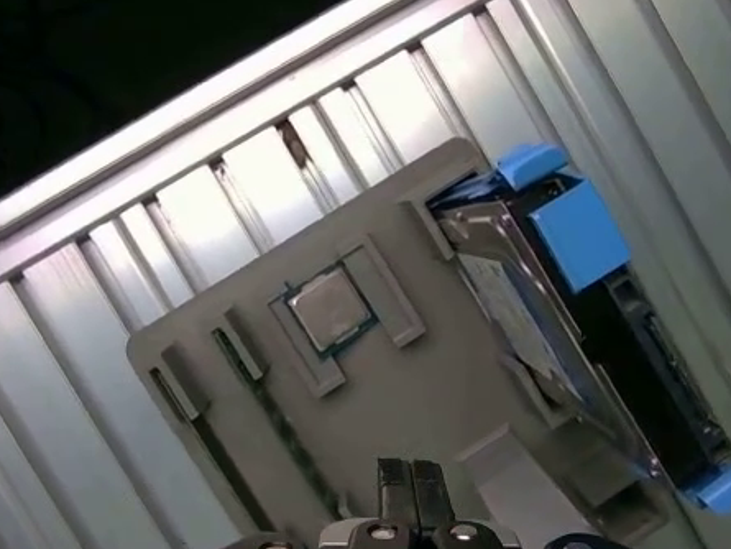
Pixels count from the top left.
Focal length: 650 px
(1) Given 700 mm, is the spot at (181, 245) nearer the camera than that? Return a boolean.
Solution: True
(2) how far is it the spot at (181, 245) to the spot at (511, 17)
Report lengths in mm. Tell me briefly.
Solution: approx 211 mm
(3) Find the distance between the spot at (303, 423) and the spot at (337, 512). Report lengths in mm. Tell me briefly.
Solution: Approximately 47 mm.
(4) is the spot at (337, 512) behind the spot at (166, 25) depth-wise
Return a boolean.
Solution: False
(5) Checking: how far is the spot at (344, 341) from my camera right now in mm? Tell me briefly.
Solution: I'd say 329 mm.
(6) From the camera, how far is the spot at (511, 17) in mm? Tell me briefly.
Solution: Around 334 mm.
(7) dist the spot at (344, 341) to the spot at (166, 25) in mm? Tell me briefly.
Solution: Just about 941 mm.
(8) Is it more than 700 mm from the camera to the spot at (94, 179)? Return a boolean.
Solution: False
